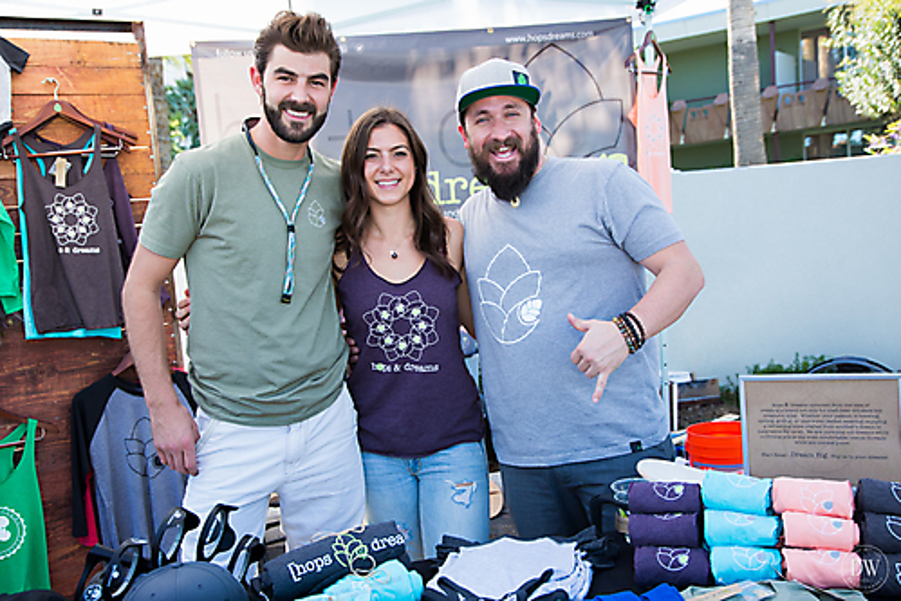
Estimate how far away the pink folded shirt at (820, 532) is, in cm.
117.0
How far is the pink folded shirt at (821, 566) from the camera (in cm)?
114.3
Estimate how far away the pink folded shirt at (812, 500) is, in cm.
121.4
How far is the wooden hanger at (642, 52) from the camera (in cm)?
397.9
